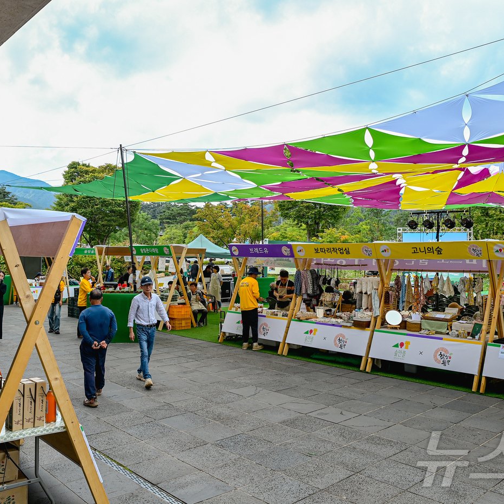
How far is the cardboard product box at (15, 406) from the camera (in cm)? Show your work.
Edges: (21, 382), (19, 430)
Physical span ≈ 36.7 cm
Span in pixels = √((21 - 19)² + (430 - 382)²) = 48 px
Focal length ≈ 510 px
Depth = focal length · physical span / span in pixels = 510 · 36.7 / 48 = 389.9 cm
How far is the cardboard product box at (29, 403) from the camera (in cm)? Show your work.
Edges: (28, 379), (28, 428)
Physical span ≈ 37.9 cm
Span in pixels = 428 - 379 = 49 px
Depth = focal length · physical span / span in pixels = 510 · 37.9 / 49 = 394.5 cm
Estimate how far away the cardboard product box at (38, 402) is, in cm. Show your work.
Edges: (38, 377), (42, 426)
Physical span ≈ 38.2 cm
Span in pixels = √((42 - 38)² + (426 - 377)²) = 49 px
Depth = focal length · physical span / span in pixels = 510 · 38.2 / 49 = 397.6 cm
